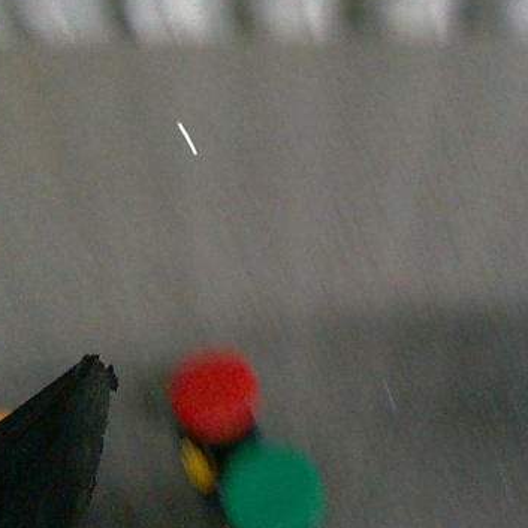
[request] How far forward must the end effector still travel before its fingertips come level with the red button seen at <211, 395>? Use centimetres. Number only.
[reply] 11.1
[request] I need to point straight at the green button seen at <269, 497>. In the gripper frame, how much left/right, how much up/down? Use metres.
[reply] 0.016 to the left, 0.113 down
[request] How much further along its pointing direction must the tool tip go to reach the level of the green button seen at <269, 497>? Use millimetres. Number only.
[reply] 64
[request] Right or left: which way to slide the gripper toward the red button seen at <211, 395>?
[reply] left
